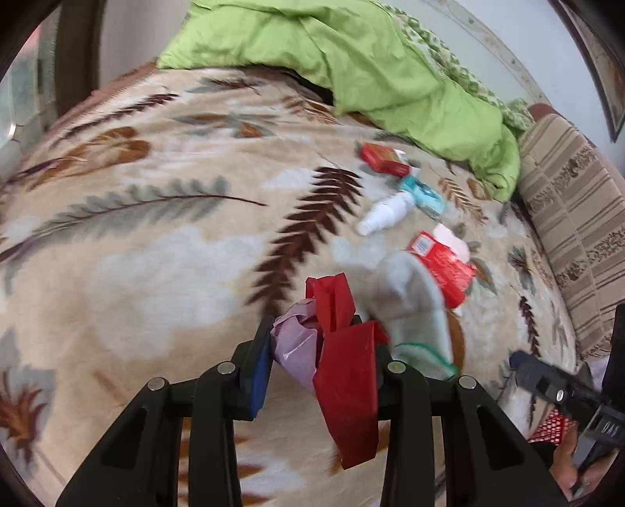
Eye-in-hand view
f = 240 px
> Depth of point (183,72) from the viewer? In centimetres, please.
34.5 cm
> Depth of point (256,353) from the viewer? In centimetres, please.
8.4 cm
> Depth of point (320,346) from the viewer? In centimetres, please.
8.7 cm
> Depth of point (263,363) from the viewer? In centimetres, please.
8.6 cm
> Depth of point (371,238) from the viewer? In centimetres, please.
23.3 cm
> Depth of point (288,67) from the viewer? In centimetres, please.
35.7 cm
